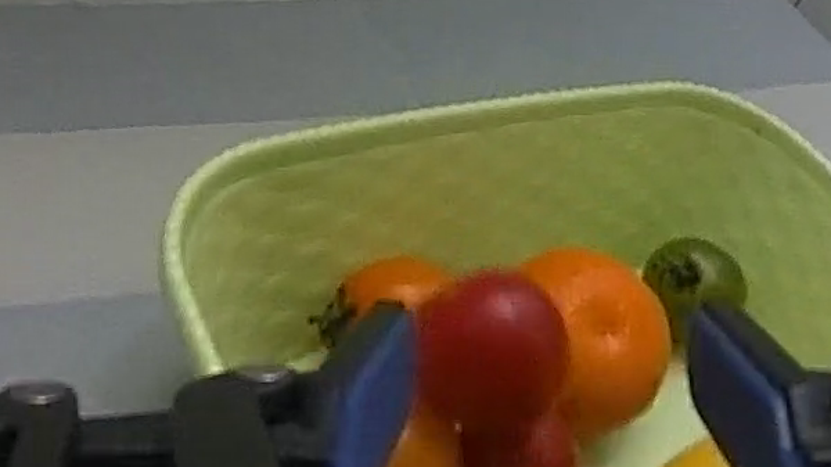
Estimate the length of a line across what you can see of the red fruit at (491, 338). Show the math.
Real size ≈ 2.8 cm
Edges: (491, 270), (491, 427)
Size in the image = 427 − 270 = 157 px
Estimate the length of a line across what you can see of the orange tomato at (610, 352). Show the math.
Real size ≈ 3.7 cm
Edges: (582, 249), (629, 420)
Size in the image = √((629 − 582)² + (420 − 249)²) = 177 px
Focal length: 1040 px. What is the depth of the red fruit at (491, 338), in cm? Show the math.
Depth = focal length × real size / size in the image = 1040 × 2.8 / 157 = 18.5 cm
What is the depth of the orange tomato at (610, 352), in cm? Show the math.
Depth = focal length × real size / size in the image = 1040 × 3.7 / 177 = 21.7 cm
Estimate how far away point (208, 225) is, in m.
0.175
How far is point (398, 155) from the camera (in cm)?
21.3
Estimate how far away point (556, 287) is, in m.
0.210
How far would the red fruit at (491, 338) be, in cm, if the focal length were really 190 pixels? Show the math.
Depth = focal length × real size / size in the image = 190 × 2.8 / 157 = 3.4 cm
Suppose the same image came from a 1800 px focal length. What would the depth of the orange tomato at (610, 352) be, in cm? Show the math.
Depth = focal length × real size / size in the image = 1800 × 3.7 / 177 = 37.6 cm
